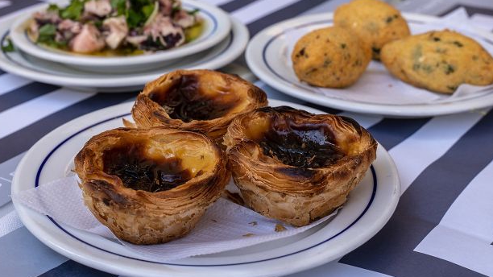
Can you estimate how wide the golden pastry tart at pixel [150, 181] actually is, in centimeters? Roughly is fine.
8
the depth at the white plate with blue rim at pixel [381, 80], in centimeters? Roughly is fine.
79
